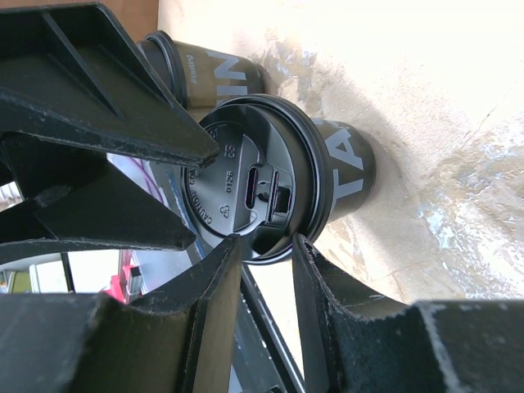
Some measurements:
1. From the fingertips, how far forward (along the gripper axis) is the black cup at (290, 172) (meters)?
0.019 metres
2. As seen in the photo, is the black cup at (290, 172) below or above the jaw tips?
above
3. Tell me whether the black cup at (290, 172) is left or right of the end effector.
right
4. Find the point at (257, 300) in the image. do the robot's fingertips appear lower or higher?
higher
